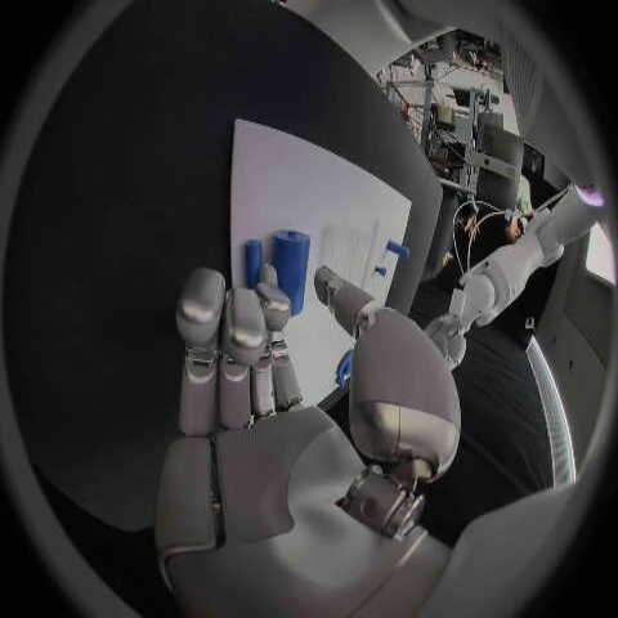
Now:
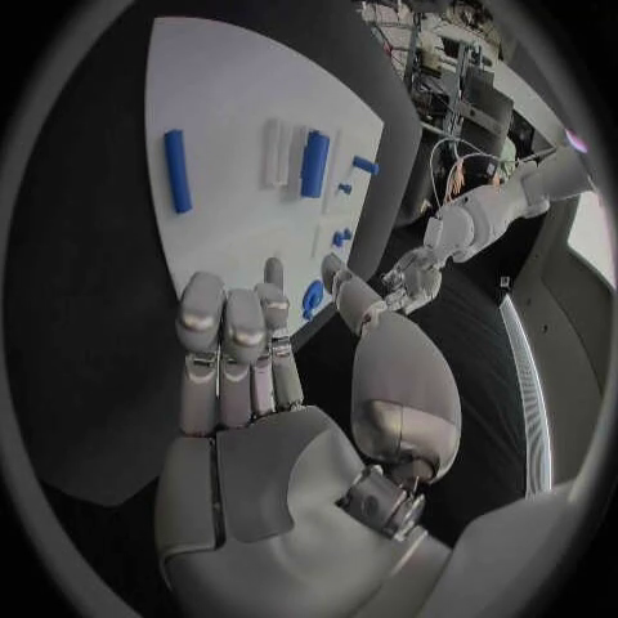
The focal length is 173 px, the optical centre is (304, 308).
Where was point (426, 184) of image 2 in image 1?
[448, 239]
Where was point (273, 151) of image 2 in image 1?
[328, 251]
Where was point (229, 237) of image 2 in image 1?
[289, 323]
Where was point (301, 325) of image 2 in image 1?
[333, 389]
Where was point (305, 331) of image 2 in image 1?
[337, 394]
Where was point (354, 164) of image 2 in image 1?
[388, 248]
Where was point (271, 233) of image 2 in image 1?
[320, 317]
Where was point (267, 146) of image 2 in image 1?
[323, 247]
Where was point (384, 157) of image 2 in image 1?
[411, 231]
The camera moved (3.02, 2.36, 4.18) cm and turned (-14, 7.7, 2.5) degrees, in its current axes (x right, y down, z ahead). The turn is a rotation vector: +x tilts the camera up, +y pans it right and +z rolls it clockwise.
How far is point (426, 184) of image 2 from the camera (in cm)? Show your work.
Match in image 1: (448, 239)
Lens distortion: too large to triangulate
Estimated depth ≈ 112.5 cm
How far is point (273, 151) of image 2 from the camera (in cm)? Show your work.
Match in image 1: (328, 251)
Lens distortion: too large to triangulate
Estimated depth ≈ 14.8 cm
